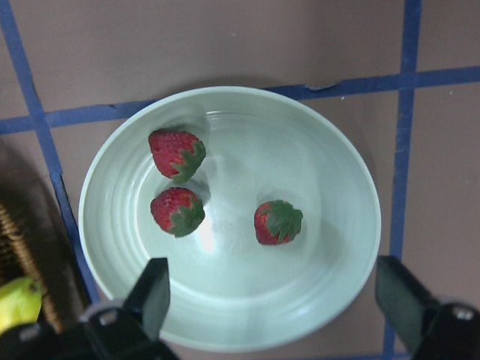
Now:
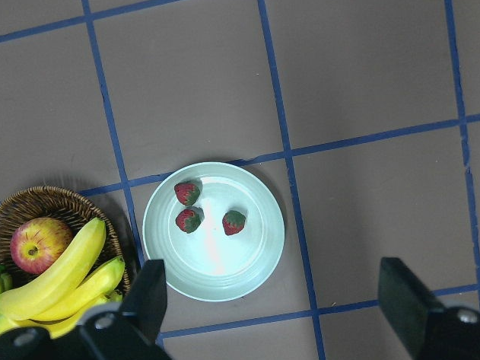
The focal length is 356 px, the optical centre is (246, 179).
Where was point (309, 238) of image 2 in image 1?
[411, 249]
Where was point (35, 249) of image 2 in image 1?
out of view
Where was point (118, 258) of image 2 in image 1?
[25, 283]
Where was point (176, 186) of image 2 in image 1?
[152, 135]
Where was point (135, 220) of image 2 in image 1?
[65, 195]
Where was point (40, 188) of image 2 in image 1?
out of view
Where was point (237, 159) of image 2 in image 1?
[294, 84]
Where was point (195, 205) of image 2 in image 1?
[193, 177]
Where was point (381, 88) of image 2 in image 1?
out of view
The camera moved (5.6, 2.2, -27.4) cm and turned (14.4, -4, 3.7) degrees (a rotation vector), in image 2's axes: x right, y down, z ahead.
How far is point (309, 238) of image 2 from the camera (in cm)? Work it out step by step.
Same point in image 1: (411, 249)
Lens distortion: small
Corrected for the turn = (411, 249) rotated by (-14.4, 4, -3.7) degrees = (466, 340)
Disparity in x = 466 − 309 = 157 px
Pixels from centre = 466 − 246 = 220 px
Depth = (focal length × move right − pixels from centre × move ahead) ÷ disparity = (356 × 5.6 − 220 × (-27.4)) ÷ 157 = (1993.6 − (-6028)) ÷ 157 = 8021.6 ÷ 157 = 51.1 cm
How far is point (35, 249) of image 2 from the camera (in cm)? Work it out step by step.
Same point in image 1: out of view, so can't triangulate
Depth by eye ≈ 46.5 cm
